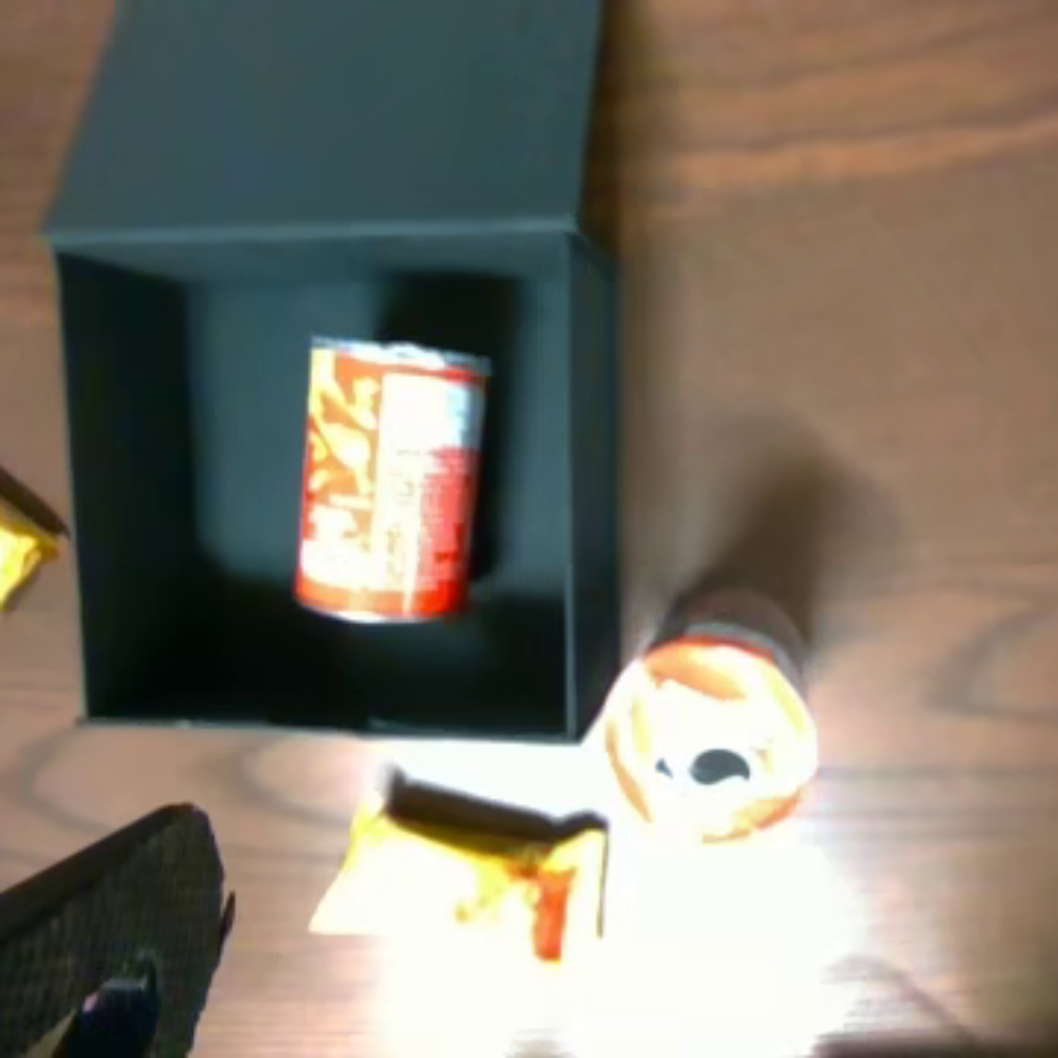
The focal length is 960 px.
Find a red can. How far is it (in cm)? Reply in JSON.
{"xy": [395, 395], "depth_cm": 34.4}
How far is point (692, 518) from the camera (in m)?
0.408
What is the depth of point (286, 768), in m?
0.443
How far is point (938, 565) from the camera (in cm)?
39.7
